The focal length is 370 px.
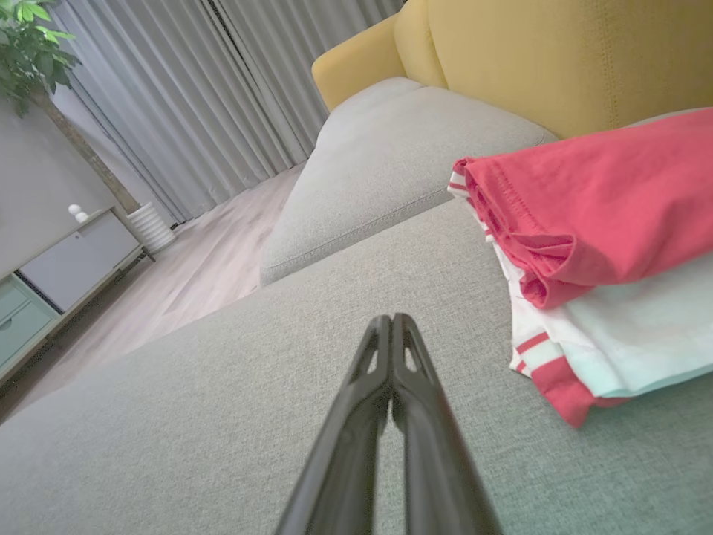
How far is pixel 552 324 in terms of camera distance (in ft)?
0.503

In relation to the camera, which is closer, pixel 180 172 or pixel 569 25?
pixel 569 25

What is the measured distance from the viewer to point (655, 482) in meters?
0.113

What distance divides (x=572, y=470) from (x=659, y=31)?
20.85 inches

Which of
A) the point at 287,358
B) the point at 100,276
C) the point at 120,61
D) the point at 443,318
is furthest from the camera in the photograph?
the point at 120,61

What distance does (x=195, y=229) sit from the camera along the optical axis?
3.355m

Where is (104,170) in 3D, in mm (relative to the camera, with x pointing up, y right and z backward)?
(769, -2007, -3110)

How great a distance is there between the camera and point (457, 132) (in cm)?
65.7

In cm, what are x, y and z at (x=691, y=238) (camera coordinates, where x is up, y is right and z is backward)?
(1.2, 13.2, -13.2)

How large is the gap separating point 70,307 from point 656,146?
8.915 ft

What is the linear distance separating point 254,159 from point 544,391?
3.899m

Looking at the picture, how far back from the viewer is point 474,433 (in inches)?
6.23

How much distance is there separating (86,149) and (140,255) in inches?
34.78

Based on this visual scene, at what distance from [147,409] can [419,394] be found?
12.66 inches

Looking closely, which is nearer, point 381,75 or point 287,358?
point 287,358

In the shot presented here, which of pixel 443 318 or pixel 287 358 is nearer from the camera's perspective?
pixel 443 318

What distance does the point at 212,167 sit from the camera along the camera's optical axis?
12.382 feet

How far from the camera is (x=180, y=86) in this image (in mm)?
3462

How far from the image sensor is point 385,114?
114.8 cm

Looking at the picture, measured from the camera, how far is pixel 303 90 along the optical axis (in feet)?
11.327

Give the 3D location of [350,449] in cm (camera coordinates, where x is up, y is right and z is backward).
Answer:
(-3.3, -0.1, -6.4)

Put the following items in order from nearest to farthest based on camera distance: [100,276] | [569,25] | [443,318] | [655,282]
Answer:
[655,282], [443,318], [569,25], [100,276]

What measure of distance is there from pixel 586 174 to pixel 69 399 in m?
0.566
